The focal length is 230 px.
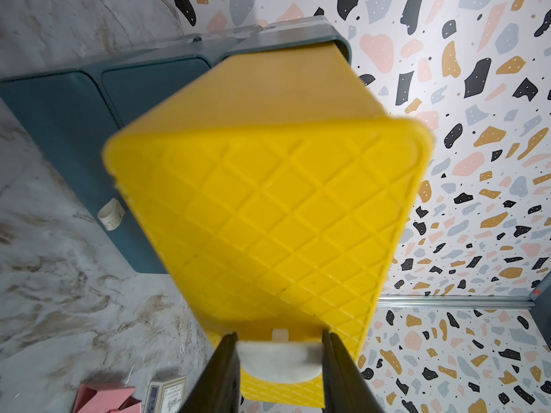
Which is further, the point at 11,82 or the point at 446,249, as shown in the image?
the point at 446,249

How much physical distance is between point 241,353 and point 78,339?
0.210 m

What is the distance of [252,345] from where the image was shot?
79mm

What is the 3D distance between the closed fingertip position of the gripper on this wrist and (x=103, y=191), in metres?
0.191

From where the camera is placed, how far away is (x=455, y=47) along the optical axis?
389 mm

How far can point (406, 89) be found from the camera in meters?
0.434

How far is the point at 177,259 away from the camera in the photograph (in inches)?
2.85

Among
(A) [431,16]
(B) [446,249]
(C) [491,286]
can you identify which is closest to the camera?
(A) [431,16]

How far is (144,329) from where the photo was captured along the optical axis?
0.279 meters

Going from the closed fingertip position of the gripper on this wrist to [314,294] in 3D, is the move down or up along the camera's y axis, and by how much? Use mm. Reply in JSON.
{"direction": "up", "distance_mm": 27}

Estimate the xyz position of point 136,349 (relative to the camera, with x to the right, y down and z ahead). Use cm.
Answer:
(-16.0, 15.5, 26.7)

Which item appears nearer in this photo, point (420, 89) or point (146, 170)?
point (146, 170)

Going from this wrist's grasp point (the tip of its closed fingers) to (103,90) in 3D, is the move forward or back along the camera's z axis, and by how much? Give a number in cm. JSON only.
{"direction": "forward", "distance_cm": 5.6}

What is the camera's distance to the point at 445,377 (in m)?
0.661

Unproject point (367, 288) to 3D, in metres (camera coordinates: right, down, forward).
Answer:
(0.028, 0.024, 0.070)

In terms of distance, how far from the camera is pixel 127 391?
230 millimetres

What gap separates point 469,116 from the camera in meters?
0.452

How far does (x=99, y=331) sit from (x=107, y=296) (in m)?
0.030

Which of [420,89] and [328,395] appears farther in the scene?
[420,89]

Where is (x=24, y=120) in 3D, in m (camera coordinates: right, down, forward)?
(-0.172, -0.055, 0.165)

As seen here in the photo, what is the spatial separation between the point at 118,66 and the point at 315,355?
0.178 metres

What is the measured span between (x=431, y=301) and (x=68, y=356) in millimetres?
968

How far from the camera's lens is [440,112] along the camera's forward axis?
452 mm

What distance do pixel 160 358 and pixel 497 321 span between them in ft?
3.332

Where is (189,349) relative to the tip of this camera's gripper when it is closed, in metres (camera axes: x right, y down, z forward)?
(-0.142, 0.165, 0.281)

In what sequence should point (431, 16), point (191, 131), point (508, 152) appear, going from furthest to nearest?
1. point (508, 152)
2. point (431, 16)
3. point (191, 131)
